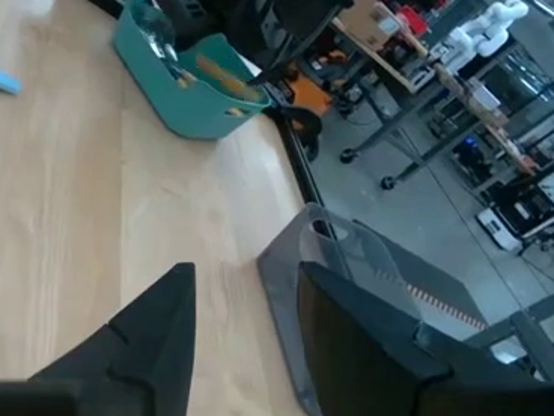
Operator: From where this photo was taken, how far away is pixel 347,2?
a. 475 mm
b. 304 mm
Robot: a
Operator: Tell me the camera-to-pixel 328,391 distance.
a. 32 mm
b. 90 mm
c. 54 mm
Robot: b
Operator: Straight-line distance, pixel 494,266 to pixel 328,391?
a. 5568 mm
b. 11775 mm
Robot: a
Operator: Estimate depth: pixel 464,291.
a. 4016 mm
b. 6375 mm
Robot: a
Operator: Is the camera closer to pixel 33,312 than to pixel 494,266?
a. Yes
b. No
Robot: a
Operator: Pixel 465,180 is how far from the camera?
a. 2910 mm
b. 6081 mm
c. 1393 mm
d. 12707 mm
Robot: b
